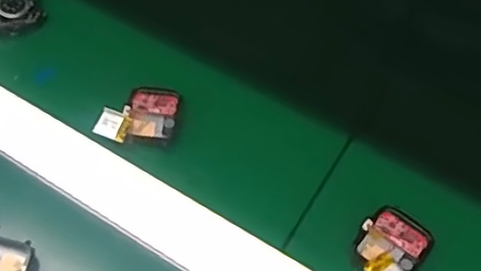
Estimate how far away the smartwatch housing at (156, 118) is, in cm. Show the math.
Edges: (123, 109), (181, 109)
True size ~ 3.9 cm
Apparent size = 181 - 123 = 58 px
Focal length ~ 630 px
Distance from the camera = focal length * true size / apparent size = 630 * 3.9 / 58 = 42.4 cm
